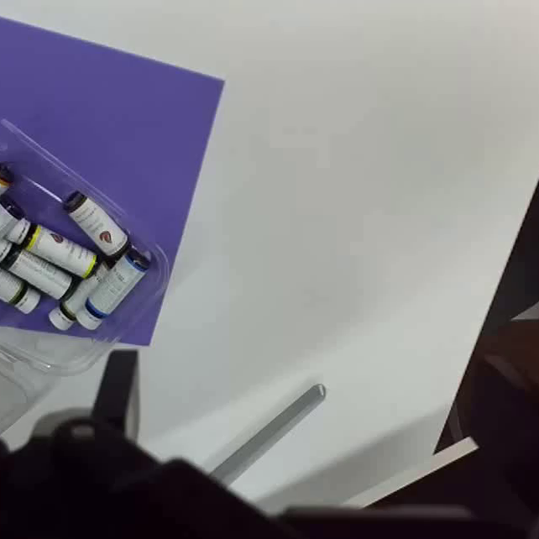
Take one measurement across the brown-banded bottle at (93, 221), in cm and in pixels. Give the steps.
Actual size ≈ 6.2 cm
Edge pixels: (69, 197), (123, 251)
Apparent size = √((123 - 69)² + (251 - 197)²) = 76 px
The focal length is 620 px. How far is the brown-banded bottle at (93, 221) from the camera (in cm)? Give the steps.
Depth = focal length × actual size / apparent size = 620 × 6.2 / 76 = 50.6 cm
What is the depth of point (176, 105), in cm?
49.3
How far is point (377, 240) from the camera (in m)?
0.593
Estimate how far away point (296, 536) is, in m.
0.081
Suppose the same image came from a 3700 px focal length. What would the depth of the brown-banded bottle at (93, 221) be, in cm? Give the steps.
Depth = focal length × actual size / apparent size = 3700 × 6.2 / 76 = 301.8 cm
